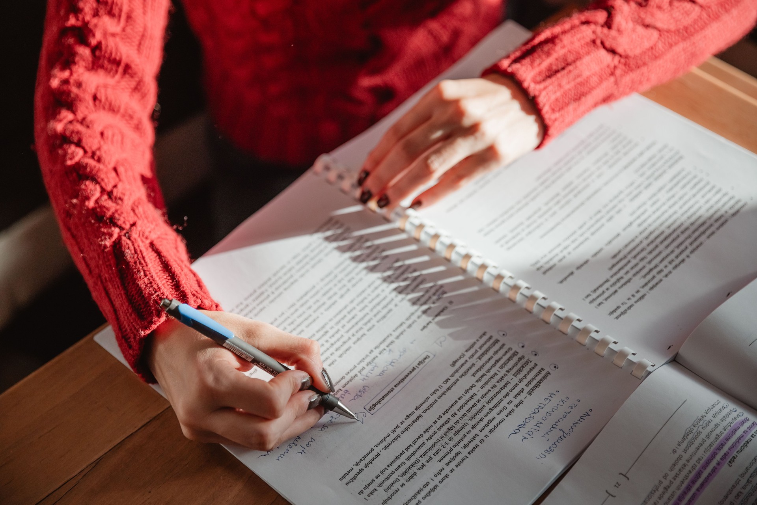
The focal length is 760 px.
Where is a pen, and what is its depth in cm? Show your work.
Position in the image: (242, 348)
Edge pixels: (162, 301), (357, 419)
Size in pixels = sqrt((357 - 162)**2 + (419 - 301)**2) = 228 px
Actual size ~ 13.3 cm
Distance from the camera = focal length * actual size / size in pixels = 760 * 13.3 / 228 = 44.3 cm
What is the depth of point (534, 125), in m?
0.560
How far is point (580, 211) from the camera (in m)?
0.546
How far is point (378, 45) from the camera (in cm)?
66.1
